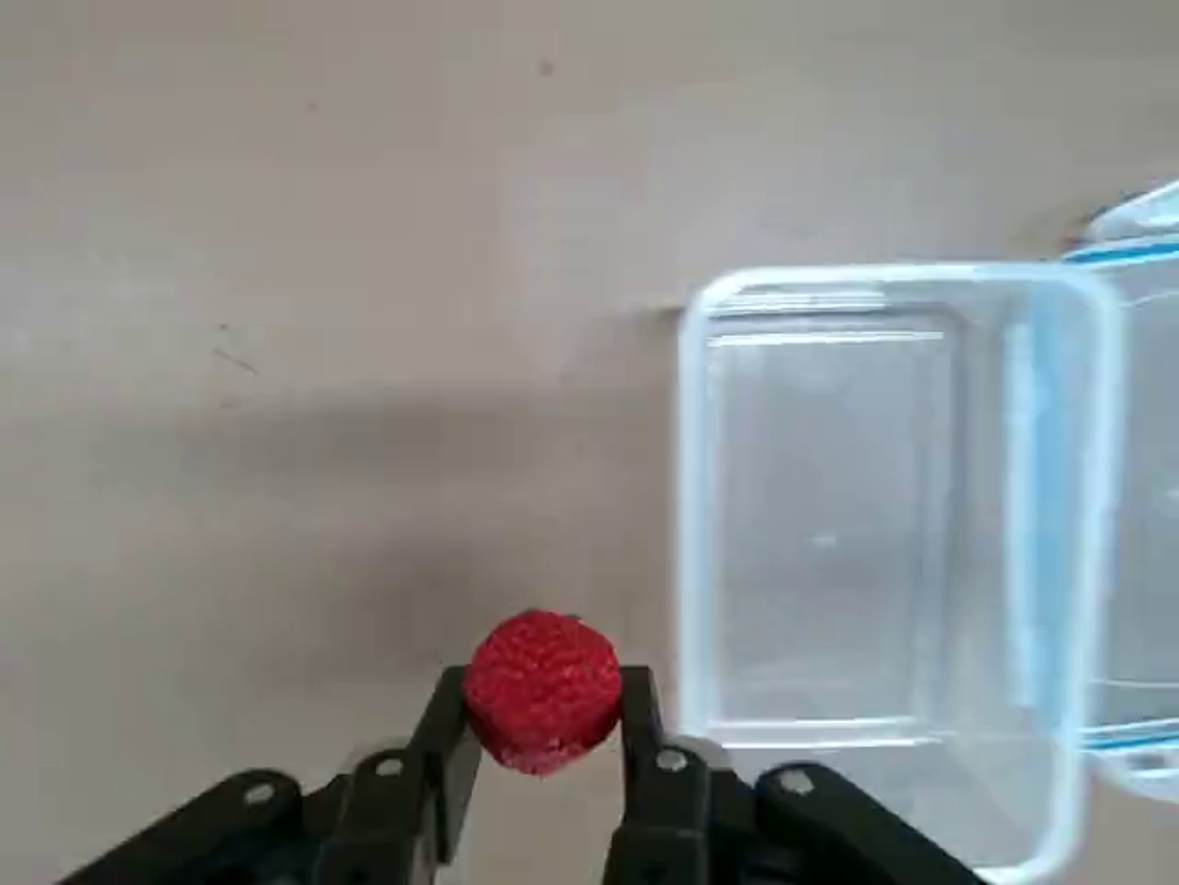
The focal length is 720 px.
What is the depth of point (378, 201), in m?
0.262
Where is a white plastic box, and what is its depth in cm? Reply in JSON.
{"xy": [898, 432], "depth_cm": 27.5}
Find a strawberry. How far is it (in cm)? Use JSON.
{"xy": [542, 686], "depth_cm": 13.6}
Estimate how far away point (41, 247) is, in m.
0.265
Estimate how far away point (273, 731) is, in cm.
29.6
